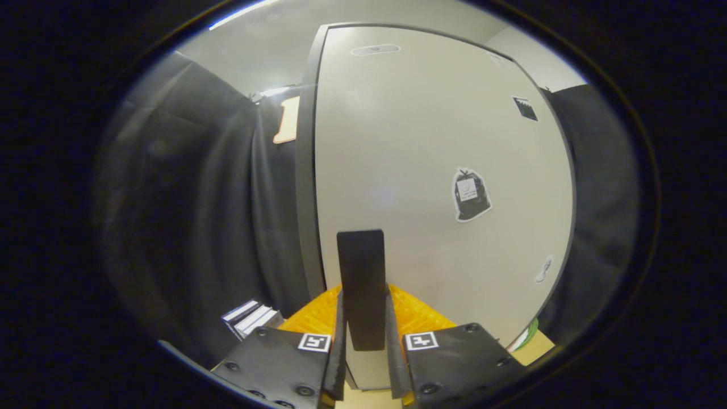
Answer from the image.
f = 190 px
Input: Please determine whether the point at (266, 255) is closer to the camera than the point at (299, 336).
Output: No.
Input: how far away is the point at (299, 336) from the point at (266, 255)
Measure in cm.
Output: Approximately 35.9 cm.
